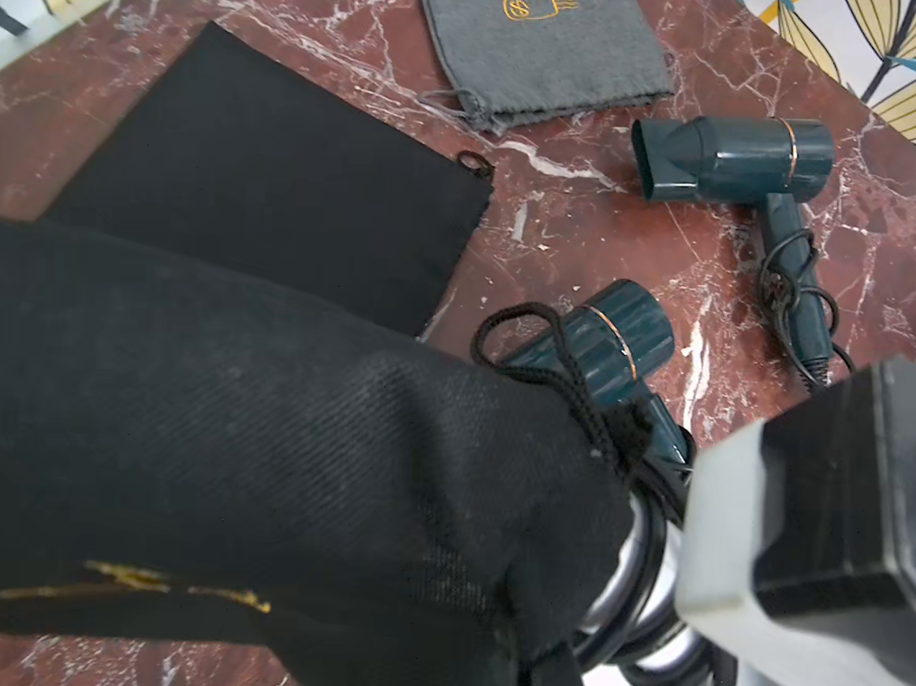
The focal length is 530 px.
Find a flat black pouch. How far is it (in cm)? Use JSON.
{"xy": [273, 172], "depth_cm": 38.2}
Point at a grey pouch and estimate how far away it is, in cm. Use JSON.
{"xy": [528, 1], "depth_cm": 48.9}
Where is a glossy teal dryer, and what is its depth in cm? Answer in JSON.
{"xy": [615, 346], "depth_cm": 34.1}
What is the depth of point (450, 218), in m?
0.40
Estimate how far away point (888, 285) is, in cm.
49.3
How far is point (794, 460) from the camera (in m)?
0.08
